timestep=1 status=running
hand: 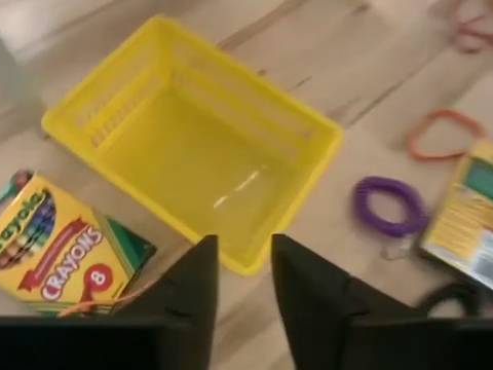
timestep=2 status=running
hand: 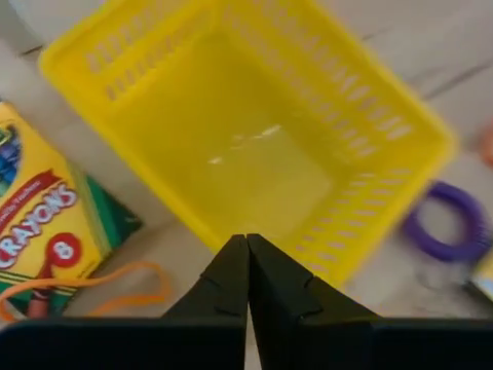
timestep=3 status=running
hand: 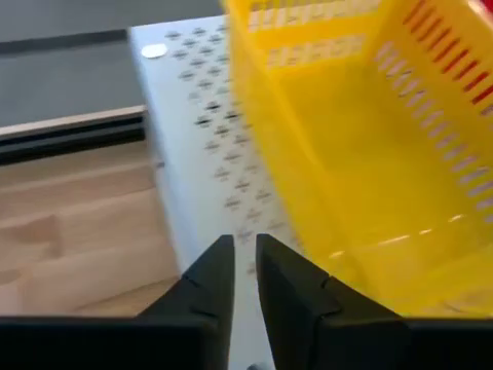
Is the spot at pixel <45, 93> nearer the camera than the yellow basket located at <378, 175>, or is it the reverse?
The yellow basket located at <378, 175>.
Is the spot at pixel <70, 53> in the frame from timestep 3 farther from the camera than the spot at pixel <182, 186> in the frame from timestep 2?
Yes.
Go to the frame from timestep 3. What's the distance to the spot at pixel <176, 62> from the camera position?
About 0.185 m.
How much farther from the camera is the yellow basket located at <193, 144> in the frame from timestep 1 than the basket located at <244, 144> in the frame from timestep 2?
0.060 m.
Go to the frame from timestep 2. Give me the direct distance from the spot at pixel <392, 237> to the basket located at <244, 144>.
About 0.105 m.
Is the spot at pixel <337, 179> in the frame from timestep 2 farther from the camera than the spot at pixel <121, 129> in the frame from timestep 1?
No.
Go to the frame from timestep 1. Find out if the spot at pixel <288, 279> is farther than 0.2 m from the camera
No.
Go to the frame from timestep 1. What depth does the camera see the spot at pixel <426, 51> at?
About 0.338 m.
